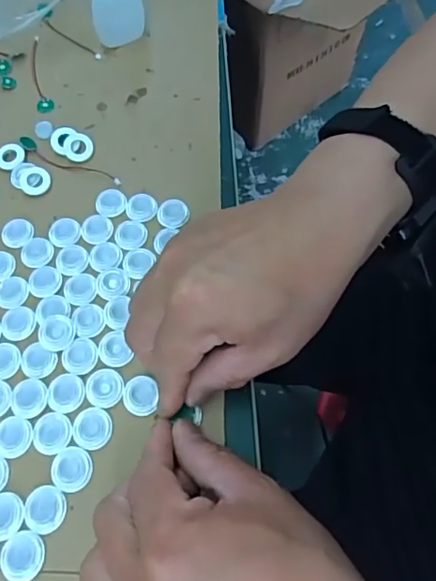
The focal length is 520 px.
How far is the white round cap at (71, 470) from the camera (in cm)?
29.2
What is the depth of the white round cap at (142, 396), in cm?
31.1
